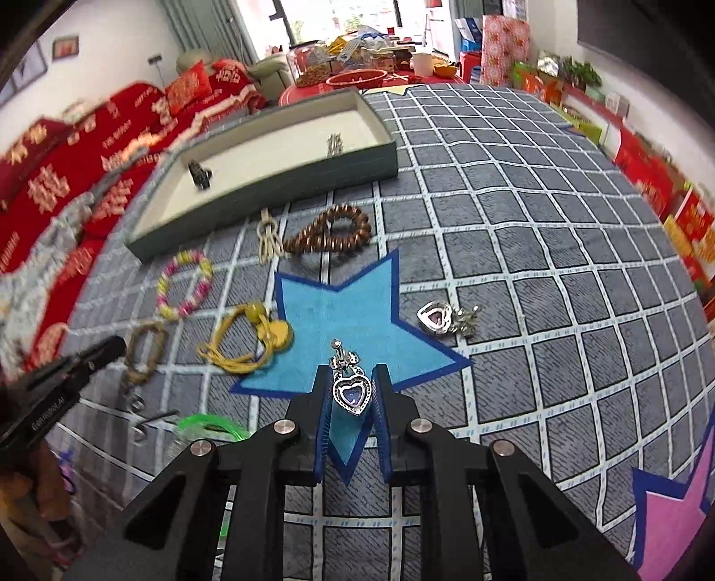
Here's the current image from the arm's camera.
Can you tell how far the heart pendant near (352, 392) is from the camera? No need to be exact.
I'd say 13 cm.
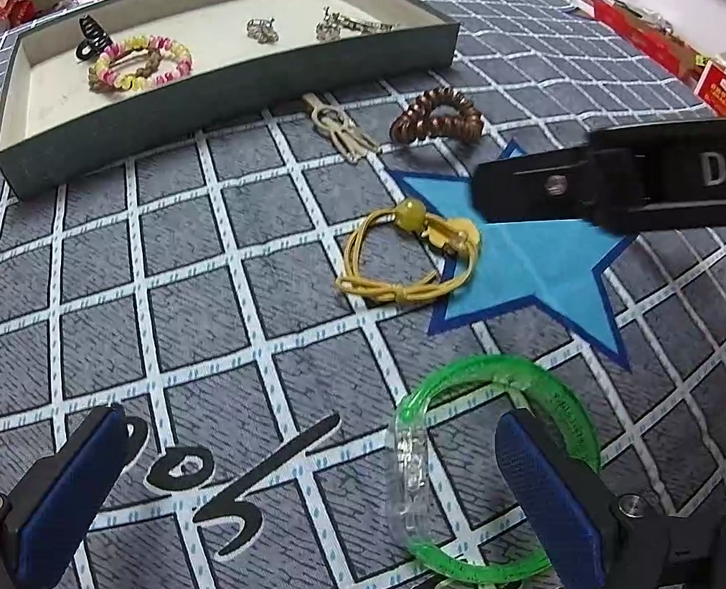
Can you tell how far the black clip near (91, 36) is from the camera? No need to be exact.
I'd say 24 cm.
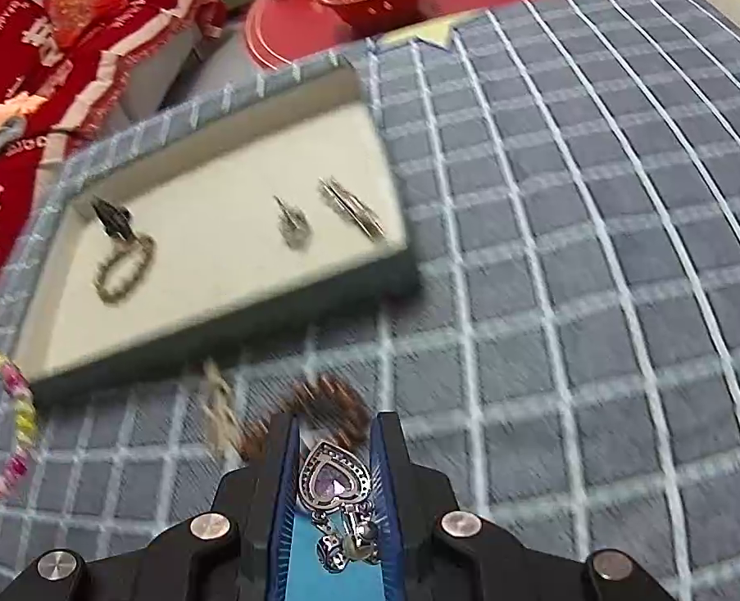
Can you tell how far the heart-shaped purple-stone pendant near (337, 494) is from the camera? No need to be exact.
I'd say 12 cm.
